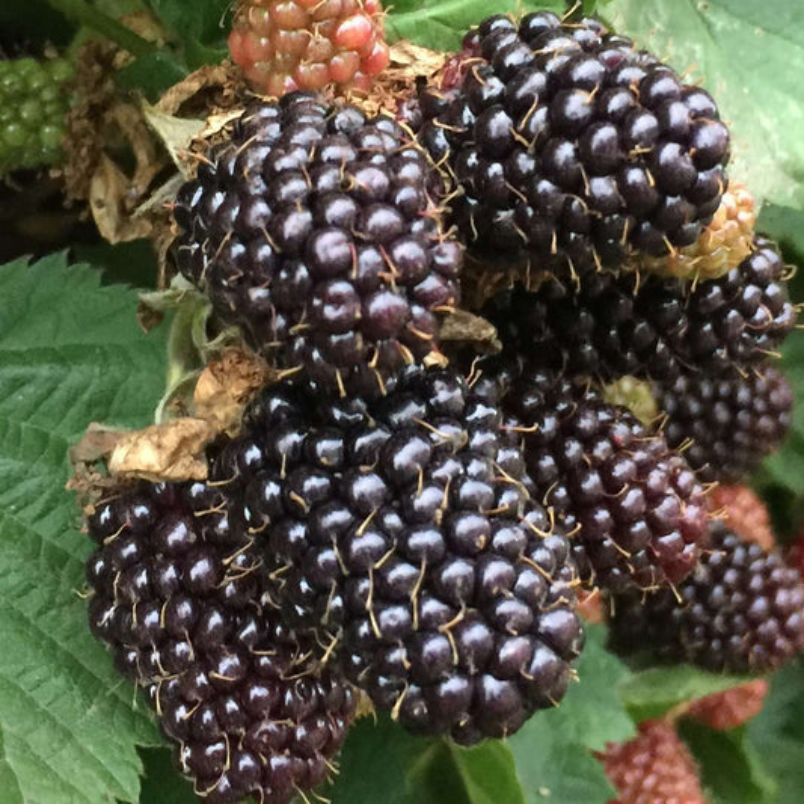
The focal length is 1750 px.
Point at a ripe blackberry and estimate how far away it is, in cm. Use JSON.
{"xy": [411, 549], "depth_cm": 12.2}
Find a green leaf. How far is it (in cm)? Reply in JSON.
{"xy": [672, 688], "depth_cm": 18.4}
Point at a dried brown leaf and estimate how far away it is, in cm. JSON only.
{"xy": [165, 451], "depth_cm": 13.0}
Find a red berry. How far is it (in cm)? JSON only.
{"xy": [742, 513], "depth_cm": 18.7}
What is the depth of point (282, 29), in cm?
13.1
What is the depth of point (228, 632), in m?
0.13
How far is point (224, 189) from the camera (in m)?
0.12
